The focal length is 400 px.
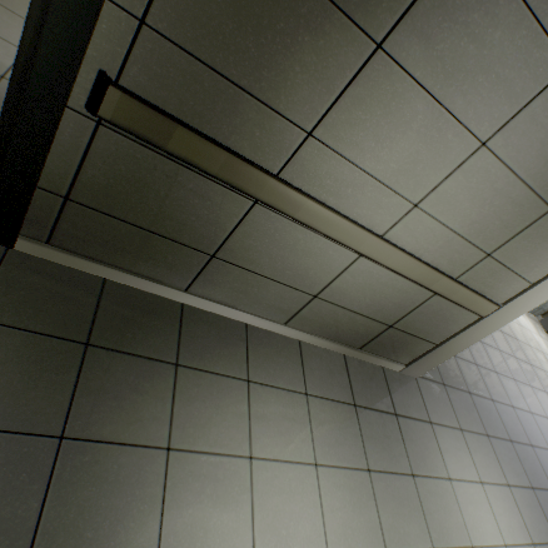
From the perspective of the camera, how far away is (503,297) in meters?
3.08

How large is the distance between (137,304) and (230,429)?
0.96m

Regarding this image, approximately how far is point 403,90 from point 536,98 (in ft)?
2.30

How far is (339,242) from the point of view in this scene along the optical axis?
2.45 metres

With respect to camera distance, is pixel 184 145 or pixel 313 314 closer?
pixel 184 145

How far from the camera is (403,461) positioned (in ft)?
10.2

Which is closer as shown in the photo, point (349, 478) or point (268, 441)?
point (268, 441)

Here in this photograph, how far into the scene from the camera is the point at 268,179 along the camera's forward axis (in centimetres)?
210

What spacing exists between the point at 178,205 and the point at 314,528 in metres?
2.02

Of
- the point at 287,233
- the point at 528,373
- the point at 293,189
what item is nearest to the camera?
the point at 293,189

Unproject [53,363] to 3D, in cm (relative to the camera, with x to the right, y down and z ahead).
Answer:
(-108, 45, 212)

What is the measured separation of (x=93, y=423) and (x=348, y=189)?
69.7 inches

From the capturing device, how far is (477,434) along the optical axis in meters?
3.96

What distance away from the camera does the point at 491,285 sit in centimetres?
296

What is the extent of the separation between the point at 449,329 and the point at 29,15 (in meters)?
3.35

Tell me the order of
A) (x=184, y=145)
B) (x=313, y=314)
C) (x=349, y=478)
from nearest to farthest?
(x=184, y=145) → (x=349, y=478) → (x=313, y=314)

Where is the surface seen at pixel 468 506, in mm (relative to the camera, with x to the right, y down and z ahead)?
(1660, 1973, 3205)

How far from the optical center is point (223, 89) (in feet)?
5.92

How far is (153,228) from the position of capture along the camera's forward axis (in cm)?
235

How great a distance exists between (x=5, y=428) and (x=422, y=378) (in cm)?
347

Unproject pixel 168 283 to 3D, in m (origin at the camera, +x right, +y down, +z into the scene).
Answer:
(-0.67, 0.06, 2.70)

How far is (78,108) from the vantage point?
184cm

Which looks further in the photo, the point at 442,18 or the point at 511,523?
the point at 511,523
